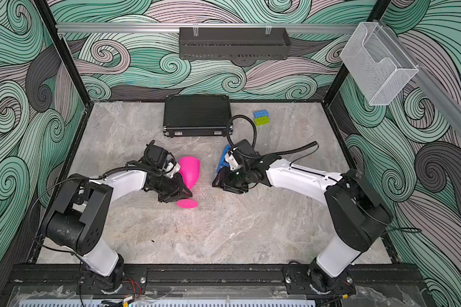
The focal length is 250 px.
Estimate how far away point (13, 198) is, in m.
0.78
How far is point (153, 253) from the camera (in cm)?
80.3
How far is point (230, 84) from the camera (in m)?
1.22
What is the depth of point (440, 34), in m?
0.70
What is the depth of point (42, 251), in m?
0.81
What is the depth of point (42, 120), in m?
0.93
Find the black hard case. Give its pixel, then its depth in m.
(202, 111), 1.203 m
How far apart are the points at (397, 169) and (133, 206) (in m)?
0.92
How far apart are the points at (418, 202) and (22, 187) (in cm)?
125.1
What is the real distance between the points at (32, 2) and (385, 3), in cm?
123.3
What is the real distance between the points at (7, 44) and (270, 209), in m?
1.00
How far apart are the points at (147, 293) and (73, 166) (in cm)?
55.1
